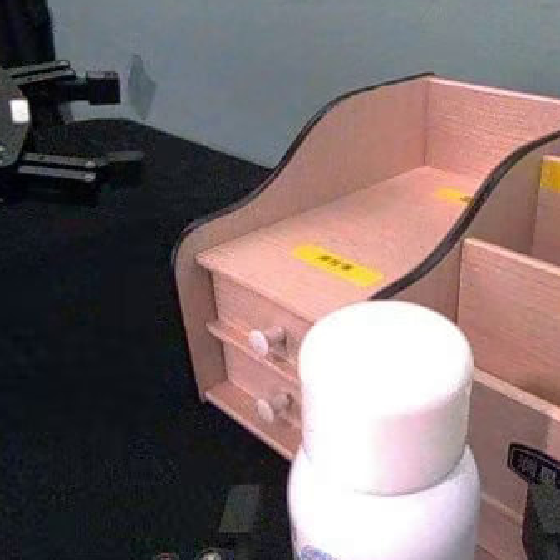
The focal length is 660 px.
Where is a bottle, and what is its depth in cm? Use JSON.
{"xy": [384, 474], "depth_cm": 12.9}
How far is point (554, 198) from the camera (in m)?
0.299
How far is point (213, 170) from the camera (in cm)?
67.0
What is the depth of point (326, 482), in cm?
13.7
